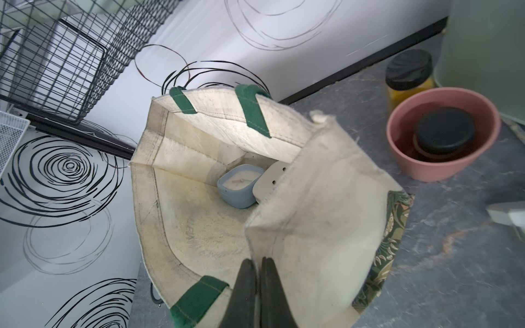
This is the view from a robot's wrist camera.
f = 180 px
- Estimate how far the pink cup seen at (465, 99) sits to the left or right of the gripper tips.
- 7.8 in right
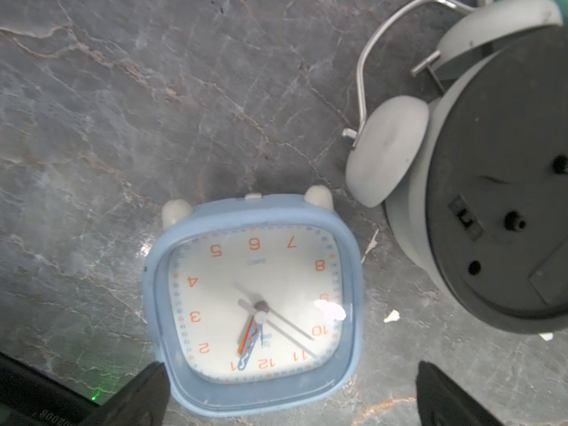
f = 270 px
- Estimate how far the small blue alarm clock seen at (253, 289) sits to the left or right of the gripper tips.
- 0.6 in left
